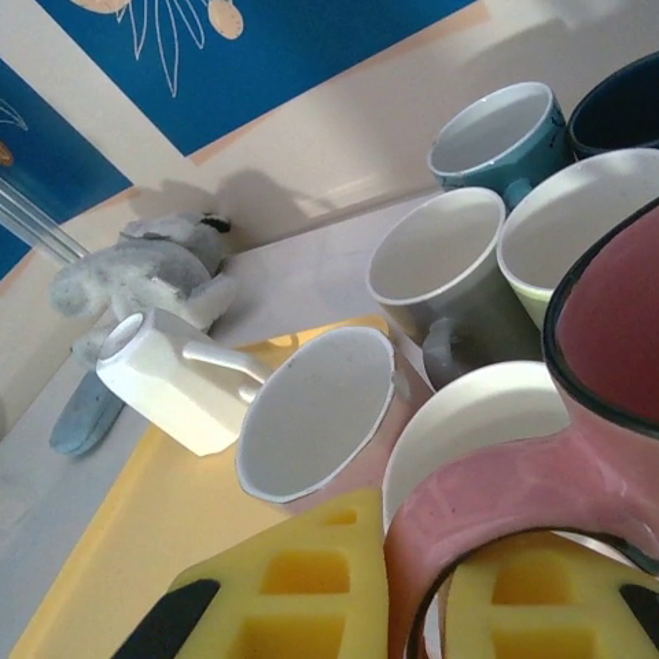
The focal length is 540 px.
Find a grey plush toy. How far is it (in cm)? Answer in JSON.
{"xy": [164, 264], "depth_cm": 54.6}
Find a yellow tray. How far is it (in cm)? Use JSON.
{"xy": [176, 507], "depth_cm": 41.9}
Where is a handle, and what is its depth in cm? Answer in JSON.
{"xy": [198, 350], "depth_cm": 39.8}
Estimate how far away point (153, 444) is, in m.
0.498
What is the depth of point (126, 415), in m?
0.578
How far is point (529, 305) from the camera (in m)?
0.218
